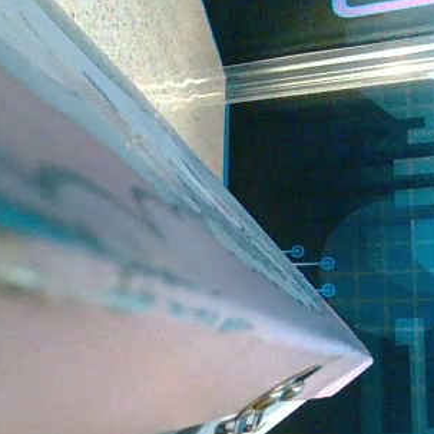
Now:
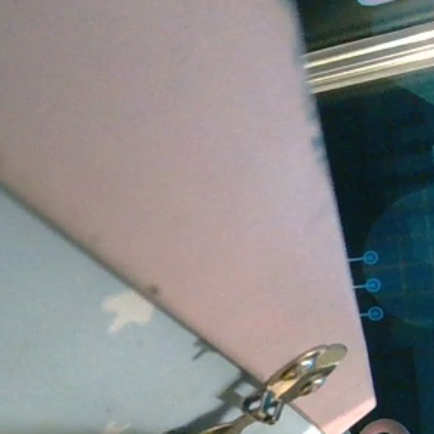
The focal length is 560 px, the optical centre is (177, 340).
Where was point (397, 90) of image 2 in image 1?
[365, 102]
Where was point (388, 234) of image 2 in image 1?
[346, 242]
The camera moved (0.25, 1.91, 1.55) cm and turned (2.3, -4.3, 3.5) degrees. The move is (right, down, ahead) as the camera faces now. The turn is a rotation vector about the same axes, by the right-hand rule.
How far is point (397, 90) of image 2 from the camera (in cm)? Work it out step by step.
Match in image 1: (365, 102)
Lens distortion: small
Corrected for the turn = (365, 102) rotated by (-2.3, 4.3, -3.5) degrees = (395, 110)
Disparity in y = 110 - 90 = 20 px
Pixels from centre = 110 - 340 = -230 px
Depth = (focal length * move down - pixels from centre * move ahead) / disparity = (560 * 1.91 - (-230) * 1.55) / 20 = (1069.6 - (-356.5)) / 20 = 1426.1 / 20 = 71.3 cm
